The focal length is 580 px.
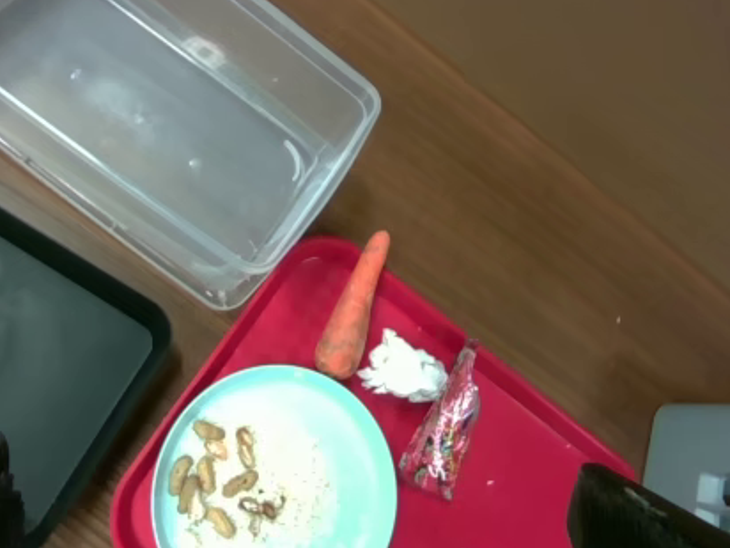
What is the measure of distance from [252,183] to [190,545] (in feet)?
0.955

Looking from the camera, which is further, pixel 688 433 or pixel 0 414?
pixel 688 433

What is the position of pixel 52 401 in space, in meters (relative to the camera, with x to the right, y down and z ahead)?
(-0.218, 0.089, 0.375)

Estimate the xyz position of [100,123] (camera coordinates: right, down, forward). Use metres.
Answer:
(-0.218, -0.125, 0.454)

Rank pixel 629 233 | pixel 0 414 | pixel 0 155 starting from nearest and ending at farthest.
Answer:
pixel 0 414, pixel 0 155, pixel 629 233

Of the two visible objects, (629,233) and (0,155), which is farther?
(629,233)

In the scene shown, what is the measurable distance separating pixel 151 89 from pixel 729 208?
58.2 cm

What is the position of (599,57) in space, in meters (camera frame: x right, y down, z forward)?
(0.214, -0.199, 0.562)

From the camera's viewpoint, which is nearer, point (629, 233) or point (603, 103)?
point (603, 103)

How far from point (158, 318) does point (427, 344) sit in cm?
23.7

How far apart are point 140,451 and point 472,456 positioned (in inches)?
10.97

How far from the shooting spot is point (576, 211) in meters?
0.650

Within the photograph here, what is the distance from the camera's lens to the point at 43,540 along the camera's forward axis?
1.107 feet

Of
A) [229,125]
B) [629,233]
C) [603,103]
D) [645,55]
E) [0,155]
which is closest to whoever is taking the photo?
[0,155]

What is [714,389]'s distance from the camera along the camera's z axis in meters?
0.659

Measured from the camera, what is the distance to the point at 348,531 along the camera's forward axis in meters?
0.434

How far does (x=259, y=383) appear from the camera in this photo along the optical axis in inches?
16.99

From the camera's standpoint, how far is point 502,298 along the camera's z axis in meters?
0.573

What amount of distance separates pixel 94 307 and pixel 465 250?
0.342 m

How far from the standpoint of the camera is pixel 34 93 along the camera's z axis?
17.28 inches

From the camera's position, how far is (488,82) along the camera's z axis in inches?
25.01

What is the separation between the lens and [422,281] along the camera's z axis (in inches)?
21.33

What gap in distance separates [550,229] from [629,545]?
1.875 ft
